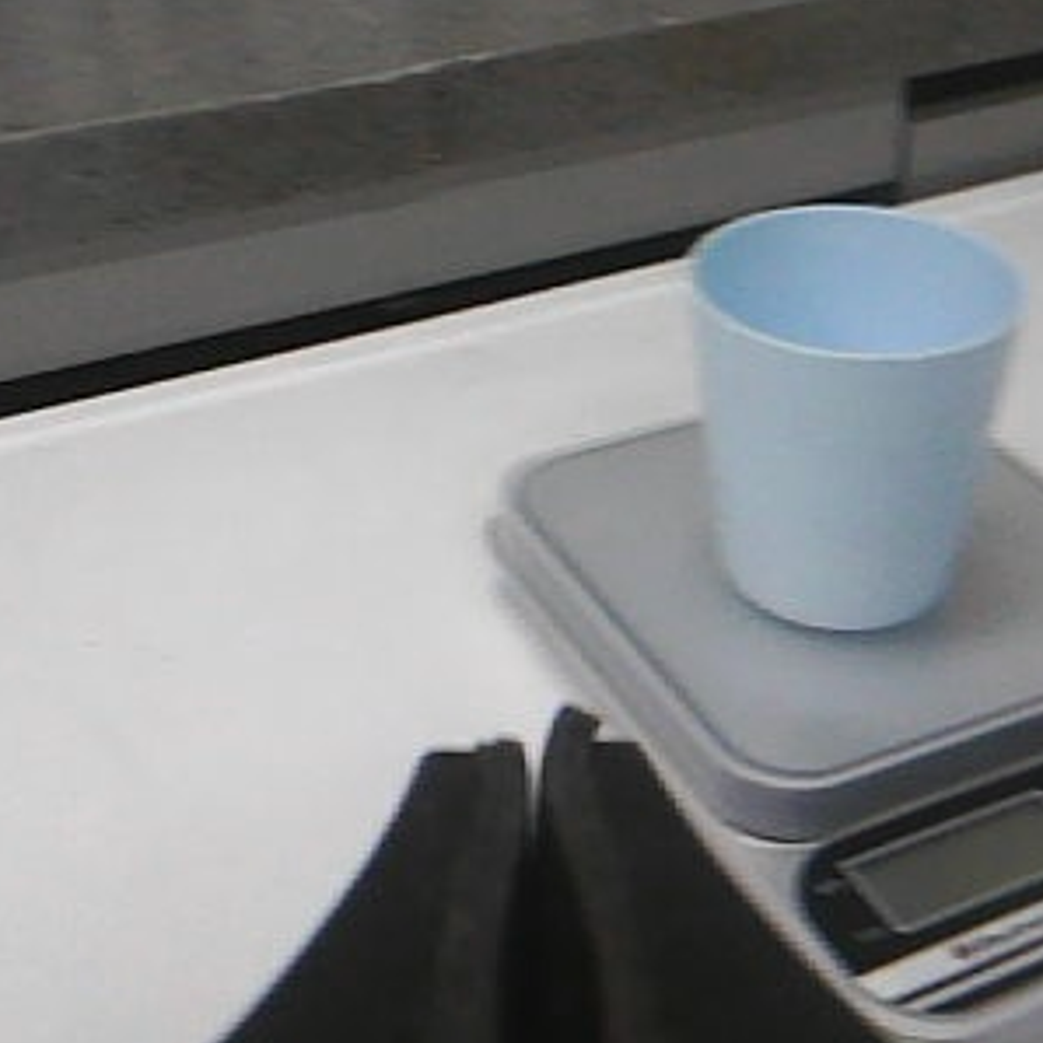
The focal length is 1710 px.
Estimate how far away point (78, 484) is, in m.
0.544
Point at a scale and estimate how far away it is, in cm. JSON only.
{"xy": [1020, 810], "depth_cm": 38.6}
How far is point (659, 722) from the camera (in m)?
0.402
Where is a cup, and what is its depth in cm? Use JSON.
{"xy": [869, 285], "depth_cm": 42.8}
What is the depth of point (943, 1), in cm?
67.9
